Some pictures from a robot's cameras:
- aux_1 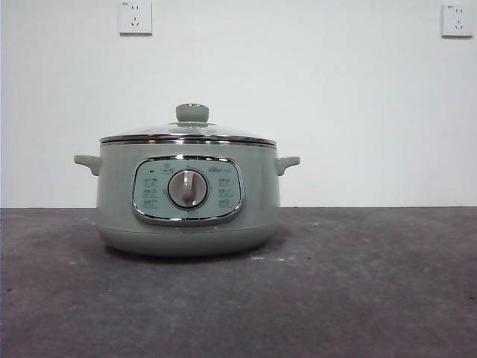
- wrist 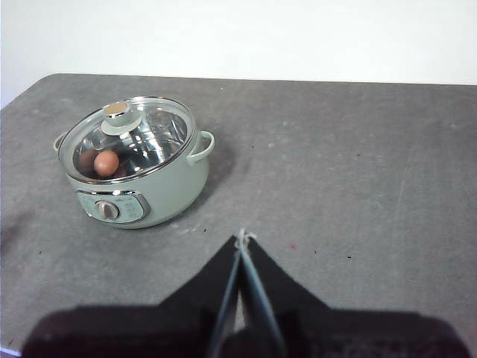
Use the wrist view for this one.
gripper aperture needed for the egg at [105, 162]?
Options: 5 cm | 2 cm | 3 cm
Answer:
5 cm
